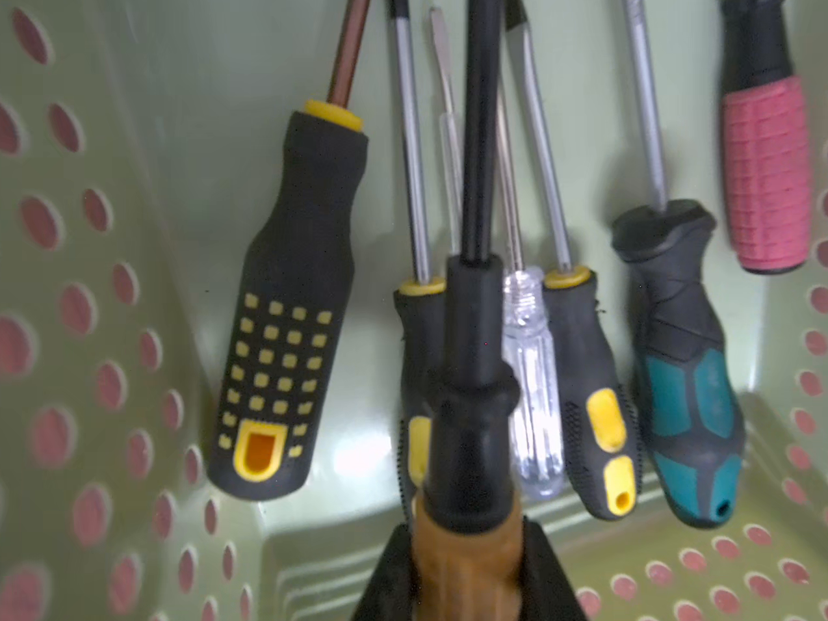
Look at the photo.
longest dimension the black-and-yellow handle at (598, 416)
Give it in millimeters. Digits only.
79
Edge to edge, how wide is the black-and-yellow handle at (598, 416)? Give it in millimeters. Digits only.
20
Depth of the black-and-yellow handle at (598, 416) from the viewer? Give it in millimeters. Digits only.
135
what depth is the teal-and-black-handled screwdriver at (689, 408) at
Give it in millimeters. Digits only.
135
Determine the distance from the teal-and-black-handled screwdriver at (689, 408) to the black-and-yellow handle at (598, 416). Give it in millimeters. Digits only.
28
